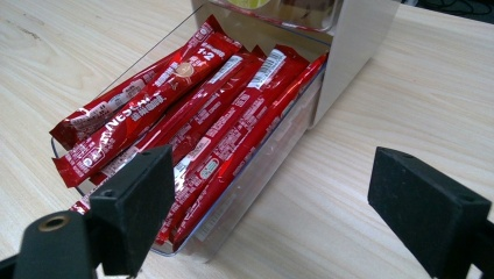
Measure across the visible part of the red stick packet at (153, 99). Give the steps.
Actual size ≈ 14.8 cm
Edge pixels: (63, 177), (226, 37)
Size in the image = √((226 − 63)² + (177 − 37)²) = 215 px
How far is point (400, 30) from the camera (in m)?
0.317
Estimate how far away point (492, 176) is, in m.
0.198
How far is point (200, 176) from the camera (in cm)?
14.3
